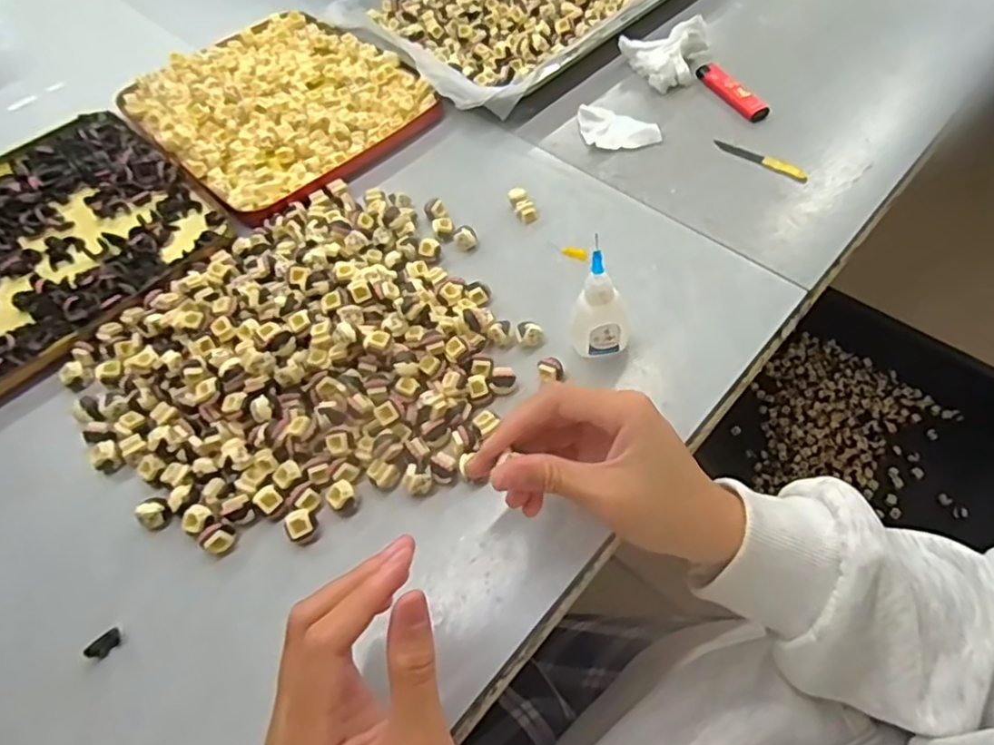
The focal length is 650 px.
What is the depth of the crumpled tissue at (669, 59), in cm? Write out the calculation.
Edges: (621, 54), (707, 30)
Physical span ≈ 8.0 cm
Apparent span = √((707 - 621)² + (54 - 30)²) = 89 px
Distance from the camera = focal length × physical span / apparent span = 650 × 8.0 / 89 = 58.4 cm
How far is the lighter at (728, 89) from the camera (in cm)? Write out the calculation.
Edges: (699, 66), (765, 118)
Physical span ≈ 7.3 cm
Apparent span = √((765 - 699)² + (118 - 66)²) = 84 px
Distance from the camera = focal length × physical span / apparent span = 650 × 7.3 / 84 = 56.5 cm
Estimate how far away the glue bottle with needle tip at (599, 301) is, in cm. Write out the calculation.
Edges: (598, 243), (611, 355)
Physical span ≈ 6.7 cm
Apparent span = √((611 - 598)² + (355 - 243)²) = 113 px
Distance from the camera = focal length × physical span / apparent span = 650 × 6.7 / 113 = 38.5 cm
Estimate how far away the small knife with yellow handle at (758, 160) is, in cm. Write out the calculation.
Edges: (715, 140), (807, 178)
Physical span ≈ 7.9 cm
Apparent span = √((807 - 715)² + (178 - 140)²) = 100 px
Distance from the camera = focal length × physical span / apparent span = 650 × 7.9 / 100 = 51.4 cm
